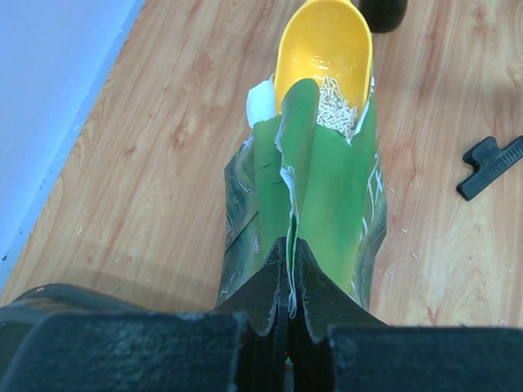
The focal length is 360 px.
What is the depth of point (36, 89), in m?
0.470
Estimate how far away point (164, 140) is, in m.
0.486
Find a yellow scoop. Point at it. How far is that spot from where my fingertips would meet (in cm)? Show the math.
Where the fingertips would meet: at (290, 247), depth: about 14.9 cm
Yellow scoop: at (325, 41), depth: about 23.1 cm
Ahead = object depth - fingertip depth = 23.1 - 14.9 = 8.2 cm
Right of the fingertips: about 2.2 cm
Down from the fingertips: about -12.2 cm
Total distance = sqrt(ahead^2 + right^2 + down^2) = sqrt(8.2^2 + 2.2^2 + (-12.2)^2) = 14.9 cm
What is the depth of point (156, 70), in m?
0.526
